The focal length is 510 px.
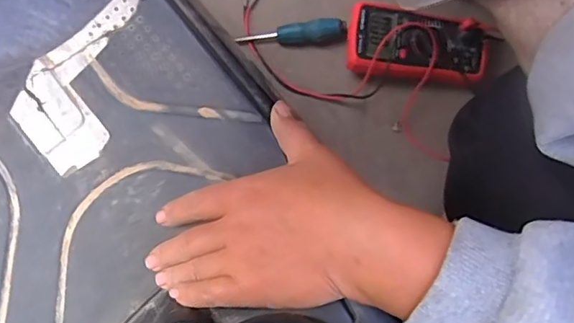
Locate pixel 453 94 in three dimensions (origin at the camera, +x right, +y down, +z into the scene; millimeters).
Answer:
(221, -89, 682)

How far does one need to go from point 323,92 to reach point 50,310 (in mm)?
434

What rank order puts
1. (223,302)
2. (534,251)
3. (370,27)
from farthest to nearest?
1. (370,27)
2. (223,302)
3. (534,251)

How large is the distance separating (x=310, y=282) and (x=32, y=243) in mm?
224

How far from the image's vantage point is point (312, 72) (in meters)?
0.70

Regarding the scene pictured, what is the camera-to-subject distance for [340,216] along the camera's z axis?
0.930 feet

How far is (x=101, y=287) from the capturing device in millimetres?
374

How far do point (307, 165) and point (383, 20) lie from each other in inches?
16.22

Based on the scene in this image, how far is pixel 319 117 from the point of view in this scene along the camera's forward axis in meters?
0.69

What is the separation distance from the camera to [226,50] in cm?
39.5

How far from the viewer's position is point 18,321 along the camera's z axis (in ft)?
1.23

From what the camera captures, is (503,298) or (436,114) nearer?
(503,298)

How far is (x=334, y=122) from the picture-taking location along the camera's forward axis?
69.2 cm

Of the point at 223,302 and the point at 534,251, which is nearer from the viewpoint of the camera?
the point at 534,251

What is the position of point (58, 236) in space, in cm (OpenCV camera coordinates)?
(-17.0, 5.5, 38.4)

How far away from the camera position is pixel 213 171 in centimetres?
37.0

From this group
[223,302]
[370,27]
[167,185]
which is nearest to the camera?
[223,302]

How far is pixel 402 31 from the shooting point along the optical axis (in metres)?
0.66

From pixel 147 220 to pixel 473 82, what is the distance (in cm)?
48.2

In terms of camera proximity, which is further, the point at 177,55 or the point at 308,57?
the point at 308,57

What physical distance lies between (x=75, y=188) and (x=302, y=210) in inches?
7.53

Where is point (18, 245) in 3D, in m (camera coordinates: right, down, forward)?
(-0.200, 0.062, 0.384)

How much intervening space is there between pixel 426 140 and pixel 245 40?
0.28 metres
